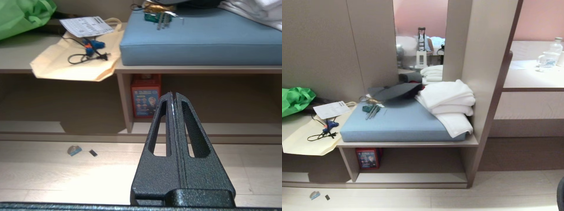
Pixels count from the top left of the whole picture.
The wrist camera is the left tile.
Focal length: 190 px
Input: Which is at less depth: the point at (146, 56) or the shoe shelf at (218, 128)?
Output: The point at (146, 56)
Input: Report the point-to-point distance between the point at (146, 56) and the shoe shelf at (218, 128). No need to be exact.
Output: 51 cm
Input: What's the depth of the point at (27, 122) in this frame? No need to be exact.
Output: 103 cm
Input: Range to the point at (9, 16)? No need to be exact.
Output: 86 cm
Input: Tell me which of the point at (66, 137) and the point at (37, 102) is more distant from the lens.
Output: The point at (37, 102)
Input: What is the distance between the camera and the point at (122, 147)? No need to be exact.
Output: 95 cm
